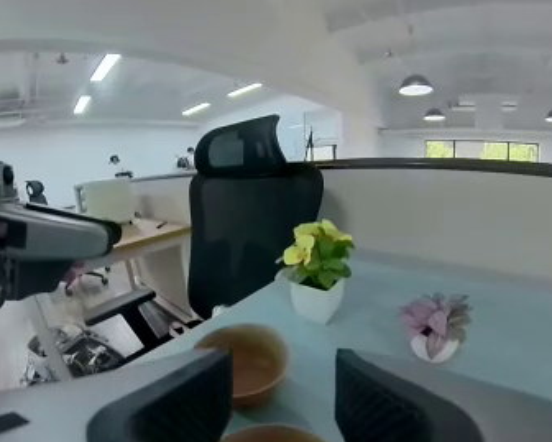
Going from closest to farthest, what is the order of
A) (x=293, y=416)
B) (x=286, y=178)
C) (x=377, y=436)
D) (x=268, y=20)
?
(x=377, y=436)
(x=293, y=416)
(x=286, y=178)
(x=268, y=20)

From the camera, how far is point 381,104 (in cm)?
532.2

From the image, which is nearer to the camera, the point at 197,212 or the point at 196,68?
the point at 197,212

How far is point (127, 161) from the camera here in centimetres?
470.8

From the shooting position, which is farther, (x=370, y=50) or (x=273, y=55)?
(x=370, y=50)

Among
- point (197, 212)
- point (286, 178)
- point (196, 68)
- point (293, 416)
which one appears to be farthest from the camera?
point (196, 68)

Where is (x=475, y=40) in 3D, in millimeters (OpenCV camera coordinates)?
(3081, -2898, 2717)

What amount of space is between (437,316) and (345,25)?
15.155 feet

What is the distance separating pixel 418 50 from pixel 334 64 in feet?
4.96

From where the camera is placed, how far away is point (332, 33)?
3619 millimetres

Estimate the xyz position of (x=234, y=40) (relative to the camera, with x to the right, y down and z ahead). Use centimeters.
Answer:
(-50.5, -210.3, 253.1)

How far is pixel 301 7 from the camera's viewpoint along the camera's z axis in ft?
10.21

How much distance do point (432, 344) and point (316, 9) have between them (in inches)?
175.59

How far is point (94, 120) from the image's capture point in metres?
4.11

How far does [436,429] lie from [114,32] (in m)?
2.65

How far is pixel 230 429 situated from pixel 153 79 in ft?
17.42

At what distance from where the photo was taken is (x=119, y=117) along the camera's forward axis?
14.669 feet

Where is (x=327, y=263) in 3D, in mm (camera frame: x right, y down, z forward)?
(73, 61, 343)

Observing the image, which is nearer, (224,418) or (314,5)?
(224,418)

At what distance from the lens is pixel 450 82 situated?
4.00 m

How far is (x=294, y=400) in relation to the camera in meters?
0.24

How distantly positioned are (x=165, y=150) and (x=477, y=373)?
595.4 centimetres

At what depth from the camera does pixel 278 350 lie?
27.1 cm
